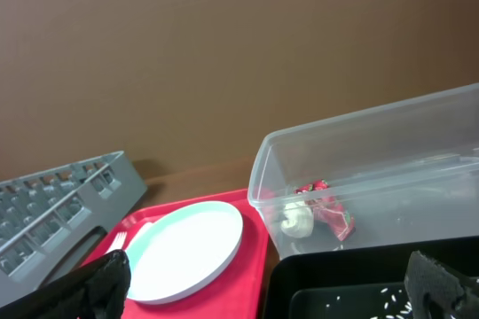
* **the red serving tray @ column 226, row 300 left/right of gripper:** left
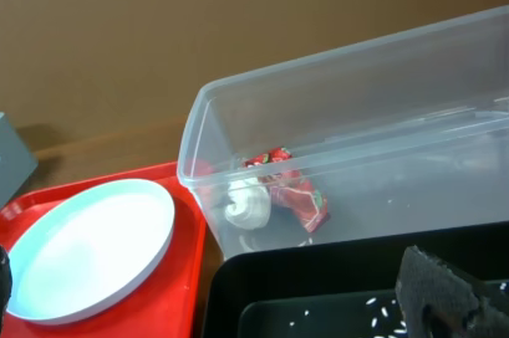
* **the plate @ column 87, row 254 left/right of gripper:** left
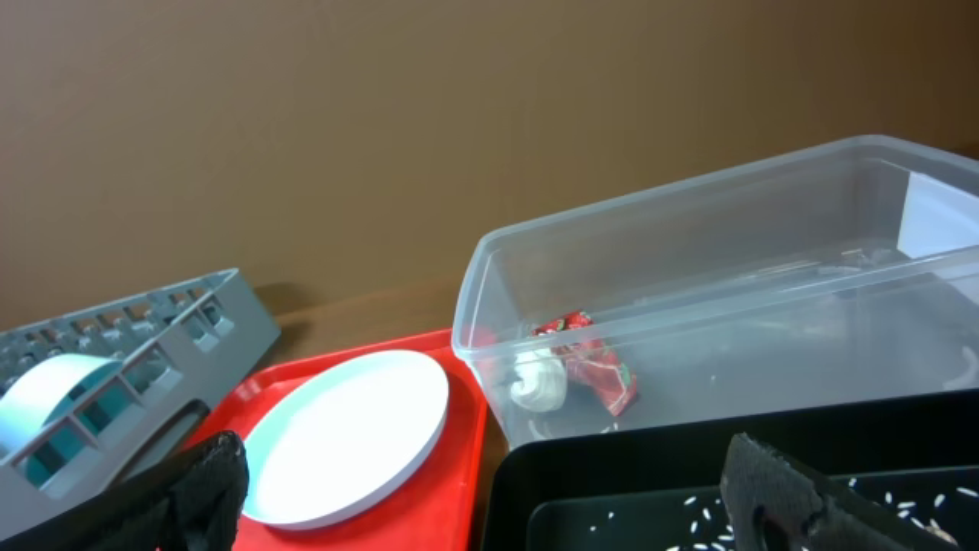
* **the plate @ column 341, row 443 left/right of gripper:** left
